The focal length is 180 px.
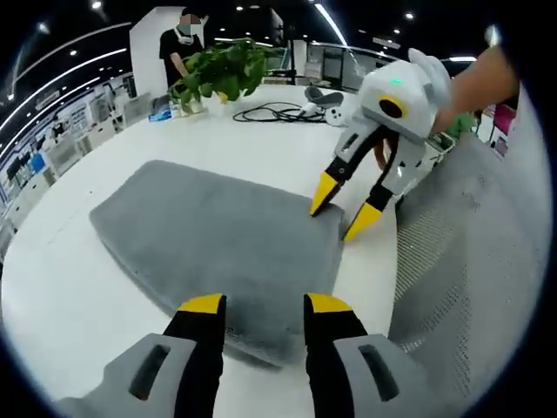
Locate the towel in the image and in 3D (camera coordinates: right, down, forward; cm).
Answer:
[218,235], at (-5.7, 2.4, 18.9)

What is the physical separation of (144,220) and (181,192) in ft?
0.22

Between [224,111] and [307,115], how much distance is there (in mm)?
329

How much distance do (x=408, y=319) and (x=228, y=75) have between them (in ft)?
2.29

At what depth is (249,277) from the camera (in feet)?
0.52

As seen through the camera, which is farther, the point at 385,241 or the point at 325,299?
the point at 385,241

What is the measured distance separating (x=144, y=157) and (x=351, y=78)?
6834 mm

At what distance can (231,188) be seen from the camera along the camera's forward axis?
0.795 feet

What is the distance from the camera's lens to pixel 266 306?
14.0cm

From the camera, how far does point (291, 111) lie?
59.0cm

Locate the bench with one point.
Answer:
[52, 296]

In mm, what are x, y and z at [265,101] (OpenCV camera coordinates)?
(-33, -511, 742)

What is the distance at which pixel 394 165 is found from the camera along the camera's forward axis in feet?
0.50

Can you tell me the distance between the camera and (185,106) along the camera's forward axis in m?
0.52

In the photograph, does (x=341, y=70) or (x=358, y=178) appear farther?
(x=341, y=70)

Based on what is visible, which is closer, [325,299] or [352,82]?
[325,299]

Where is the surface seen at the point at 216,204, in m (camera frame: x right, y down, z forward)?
(-0.069, -0.010, 0.221)

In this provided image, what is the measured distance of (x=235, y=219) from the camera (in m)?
0.20

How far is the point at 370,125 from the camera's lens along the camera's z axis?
16.5 cm
